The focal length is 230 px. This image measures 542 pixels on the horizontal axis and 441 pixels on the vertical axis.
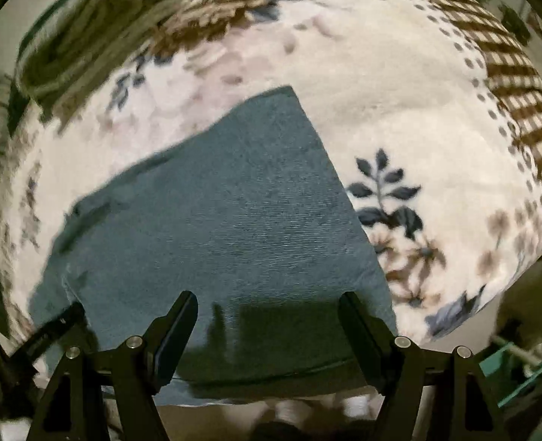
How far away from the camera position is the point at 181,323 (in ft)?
0.276

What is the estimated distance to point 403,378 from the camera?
49mm

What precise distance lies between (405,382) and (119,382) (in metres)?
0.086

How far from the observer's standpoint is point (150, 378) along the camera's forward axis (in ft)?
0.178

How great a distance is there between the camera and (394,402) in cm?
4.1

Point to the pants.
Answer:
(231, 219)

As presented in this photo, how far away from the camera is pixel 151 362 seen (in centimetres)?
5.9

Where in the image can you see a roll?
(80, 53)

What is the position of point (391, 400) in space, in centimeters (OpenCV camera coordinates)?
(3.4, 4.9, 4.2)

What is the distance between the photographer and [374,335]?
71 millimetres

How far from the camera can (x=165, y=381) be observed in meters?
0.060

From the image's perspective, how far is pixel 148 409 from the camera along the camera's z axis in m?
0.038

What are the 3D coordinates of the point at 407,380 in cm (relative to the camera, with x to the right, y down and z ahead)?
(4.1, 4.7, 4.7)
